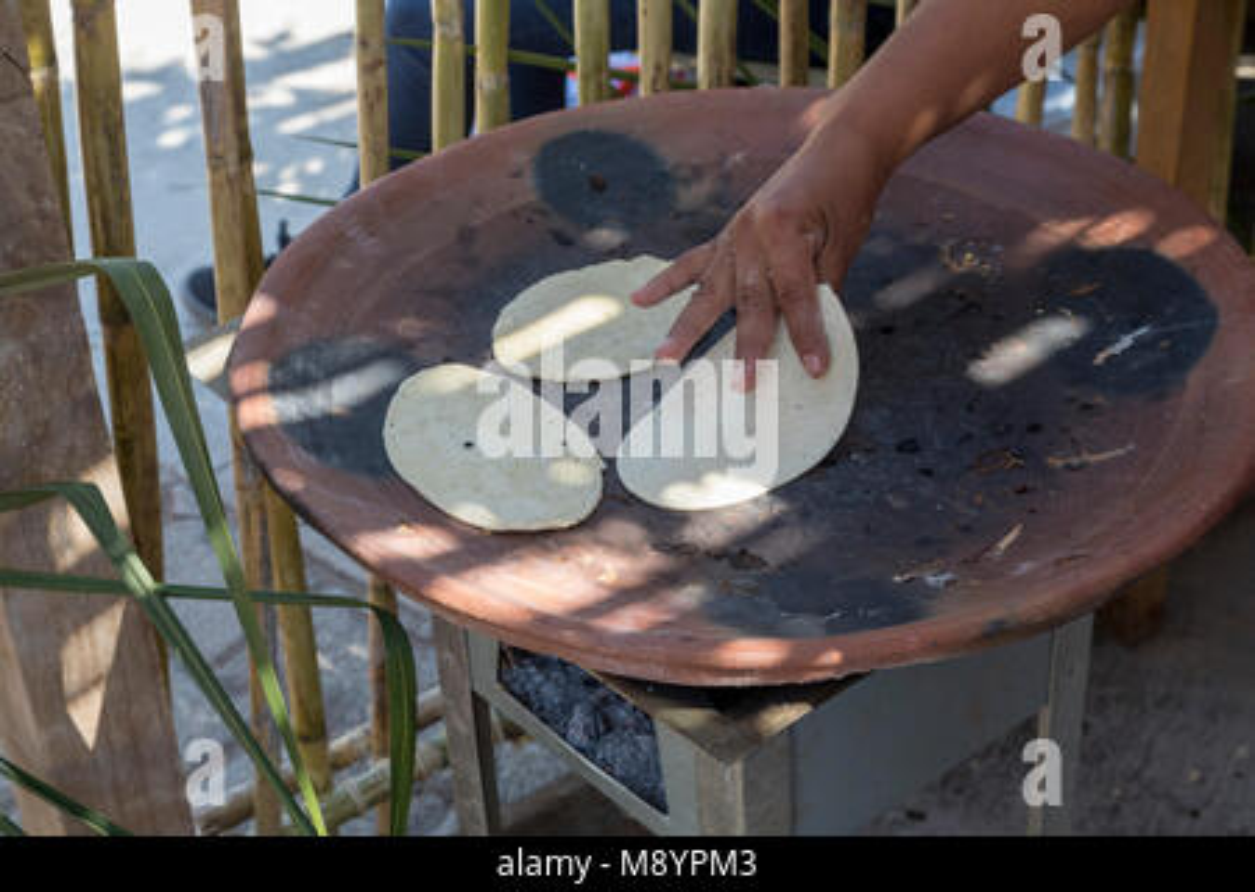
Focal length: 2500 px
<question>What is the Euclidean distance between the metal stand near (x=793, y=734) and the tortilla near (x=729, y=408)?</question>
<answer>about 0.23 m</answer>
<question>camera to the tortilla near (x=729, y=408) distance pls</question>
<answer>about 1.71 m</answer>
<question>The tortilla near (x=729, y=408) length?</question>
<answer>about 0.18 m</answer>
